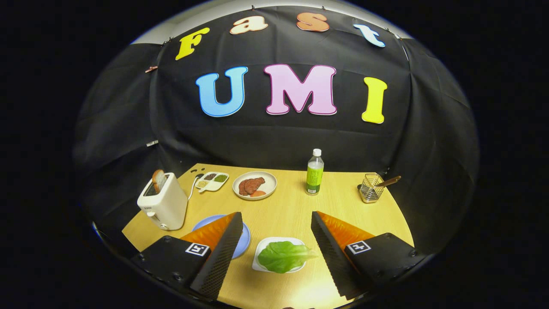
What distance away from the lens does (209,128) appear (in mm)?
780

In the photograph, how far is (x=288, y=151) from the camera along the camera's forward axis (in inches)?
30.82

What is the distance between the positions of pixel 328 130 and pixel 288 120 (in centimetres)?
21.6

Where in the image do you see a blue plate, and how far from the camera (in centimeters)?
(245,240), 35.0 centimeters

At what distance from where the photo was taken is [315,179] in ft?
1.690

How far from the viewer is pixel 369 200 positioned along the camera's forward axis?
459 mm

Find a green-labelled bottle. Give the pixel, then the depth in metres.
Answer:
(315, 173), 0.503 metres

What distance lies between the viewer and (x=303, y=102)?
638 millimetres

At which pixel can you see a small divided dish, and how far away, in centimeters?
[212, 181], 65.2 centimeters

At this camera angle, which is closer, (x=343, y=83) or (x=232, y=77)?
(x=343, y=83)

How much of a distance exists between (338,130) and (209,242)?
0.758 metres

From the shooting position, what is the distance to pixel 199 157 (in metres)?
0.912

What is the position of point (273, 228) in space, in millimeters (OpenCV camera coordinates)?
(-18, 255, 407)

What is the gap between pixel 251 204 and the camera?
0.518m

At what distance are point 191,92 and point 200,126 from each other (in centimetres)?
28.3

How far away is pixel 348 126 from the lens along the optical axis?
26.50 inches

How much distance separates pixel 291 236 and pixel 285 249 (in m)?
0.058

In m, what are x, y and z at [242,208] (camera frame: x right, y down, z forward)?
(-0.142, 0.213, 0.501)

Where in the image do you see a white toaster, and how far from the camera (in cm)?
(164, 205), 30.4 cm

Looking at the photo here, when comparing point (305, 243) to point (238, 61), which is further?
point (238, 61)

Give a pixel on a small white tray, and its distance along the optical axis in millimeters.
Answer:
[260, 248], 328 millimeters

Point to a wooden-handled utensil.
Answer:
[390,181]

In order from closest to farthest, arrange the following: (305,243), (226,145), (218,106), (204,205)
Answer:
(305,243) → (204,205) → (218,106) → (226,145)
